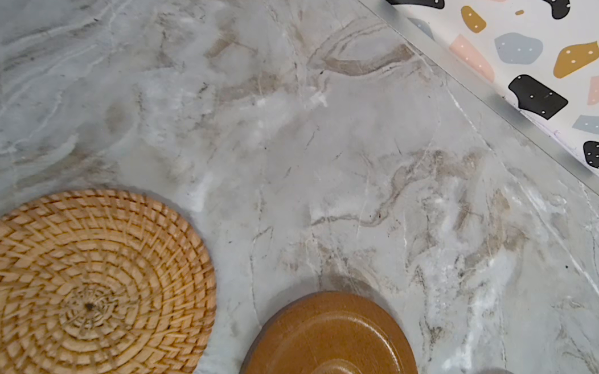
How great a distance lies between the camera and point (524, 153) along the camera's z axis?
320mm

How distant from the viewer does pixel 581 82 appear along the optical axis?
30.8cm

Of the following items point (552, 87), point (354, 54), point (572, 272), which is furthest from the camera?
point (552, 87)

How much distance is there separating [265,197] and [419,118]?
0.452 feet

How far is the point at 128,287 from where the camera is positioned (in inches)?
7.80

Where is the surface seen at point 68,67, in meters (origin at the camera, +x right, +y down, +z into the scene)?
(-0.119, -0.058, 0.220)

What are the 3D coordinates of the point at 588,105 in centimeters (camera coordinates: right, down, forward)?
(26.9, -7.1, 32.2)

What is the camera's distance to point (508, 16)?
0.964 ft

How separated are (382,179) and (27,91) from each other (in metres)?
0.204

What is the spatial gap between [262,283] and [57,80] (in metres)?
0.146

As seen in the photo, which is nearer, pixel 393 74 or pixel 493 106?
pixel 393 74

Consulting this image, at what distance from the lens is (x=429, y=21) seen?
33.1 centimetres

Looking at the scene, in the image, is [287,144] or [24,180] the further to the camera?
[287,144]

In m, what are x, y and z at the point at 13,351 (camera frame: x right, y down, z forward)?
(-0.119, 0.065, 0.180)

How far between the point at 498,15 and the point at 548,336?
24.8 cm

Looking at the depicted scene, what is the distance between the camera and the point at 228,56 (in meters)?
0.251

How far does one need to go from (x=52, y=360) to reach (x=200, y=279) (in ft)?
0.220

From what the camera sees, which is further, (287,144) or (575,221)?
(575,221)

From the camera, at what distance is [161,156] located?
0.733ft

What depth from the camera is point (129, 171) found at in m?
0.216

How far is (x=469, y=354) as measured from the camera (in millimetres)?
254

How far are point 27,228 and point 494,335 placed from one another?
11.35 inches

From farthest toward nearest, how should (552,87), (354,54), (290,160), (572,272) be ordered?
(552,87) → (572,272) → (354,54) → (290,160)
